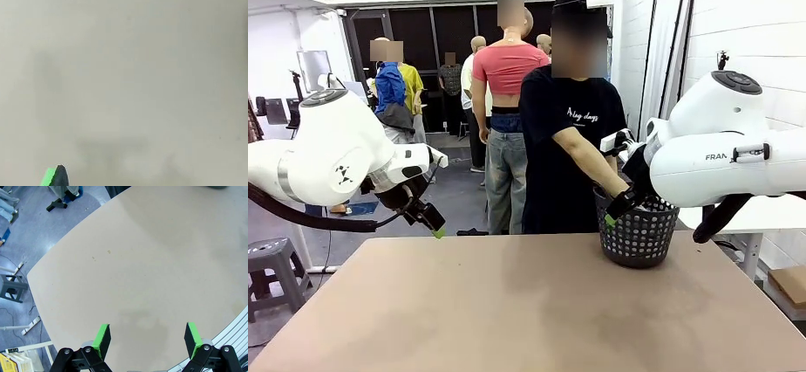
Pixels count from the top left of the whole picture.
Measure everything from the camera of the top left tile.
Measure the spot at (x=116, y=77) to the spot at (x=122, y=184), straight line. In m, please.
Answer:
That's roughly 0.138 meters.
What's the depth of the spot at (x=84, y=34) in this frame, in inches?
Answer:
Looks like 17.2 inches.
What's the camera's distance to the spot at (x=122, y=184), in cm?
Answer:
40.3 centimeters or so.
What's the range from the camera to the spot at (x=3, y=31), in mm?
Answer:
Maybe 433 millimeters.
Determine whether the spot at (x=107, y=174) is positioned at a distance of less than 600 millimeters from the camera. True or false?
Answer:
true
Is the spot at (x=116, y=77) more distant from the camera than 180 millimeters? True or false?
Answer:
true
